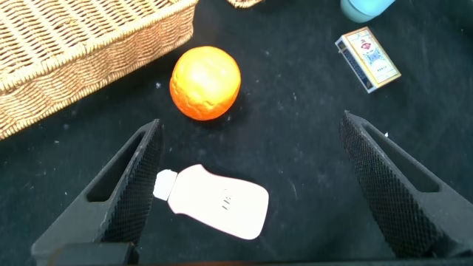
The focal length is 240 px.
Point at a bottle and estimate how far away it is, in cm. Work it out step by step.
Position in the image: (214, 201)
Endpoints: (202, 221), (218, 176)
Size in the image = sqrt((218 - 202)^2 + (221 - 176)^2) = 48 px
Actual size: about 4.5 cm
Depth = focal length * actual size / size in the image = 240 * 4.5 / 48 = 22.5 cm
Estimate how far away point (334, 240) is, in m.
0.274
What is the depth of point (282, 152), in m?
0.293
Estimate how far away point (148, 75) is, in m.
0.279
